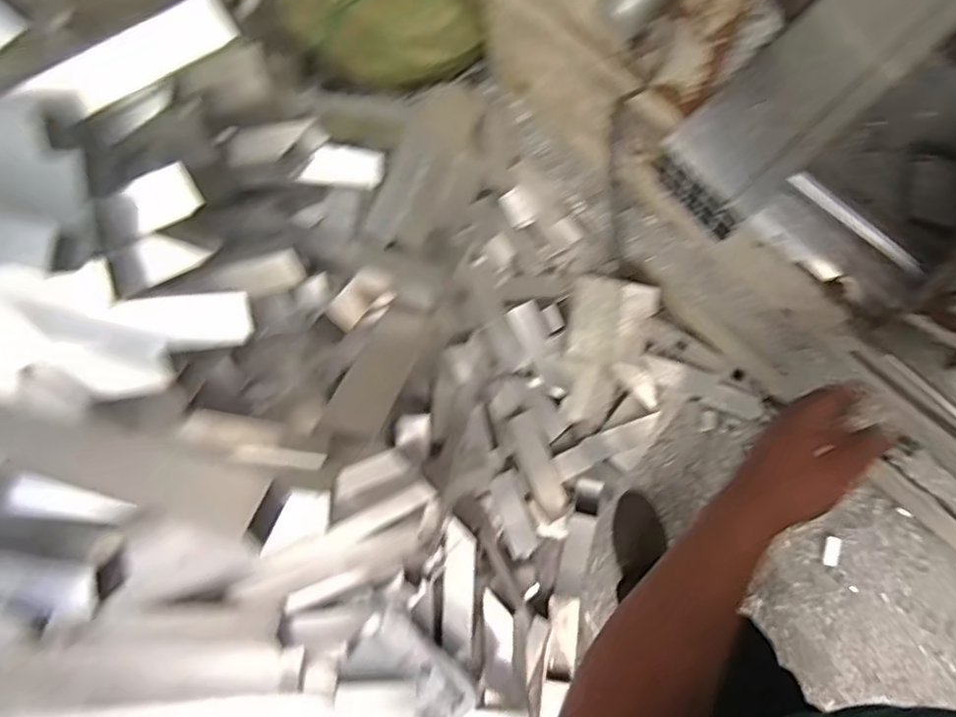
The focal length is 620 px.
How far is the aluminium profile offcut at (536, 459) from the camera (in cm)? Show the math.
Edge pixels: (516, 414), (558, 519)
Real size ≈ 21.5 cm
Apparent size = √((558 - 516)² + (519 - 414)²) = 113 px
Distance = focal length · real size / apparent size = 620 · 21.5 / 113 = 118.0 cm
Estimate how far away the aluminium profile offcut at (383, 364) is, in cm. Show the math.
Edge pixels: (416, 312), (341, 437)
Real size ≈ 23.7 cm
Apparent size = √((416 - 341)² + (437 - 312)²) = 146 px
Distance = focal length · real size / apparent size = 620 · 23.7 / 146 = 100.6 cm
